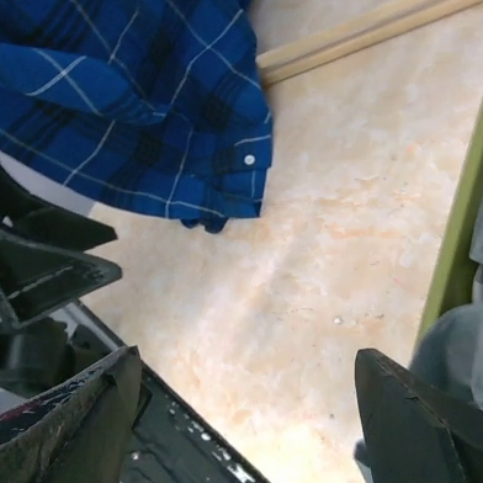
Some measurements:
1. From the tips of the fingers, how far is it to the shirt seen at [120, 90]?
Approx. 37.9 cm.
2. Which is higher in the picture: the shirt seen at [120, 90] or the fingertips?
The shirt seen at [120, 90].
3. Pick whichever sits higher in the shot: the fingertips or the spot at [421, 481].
The fingertips.
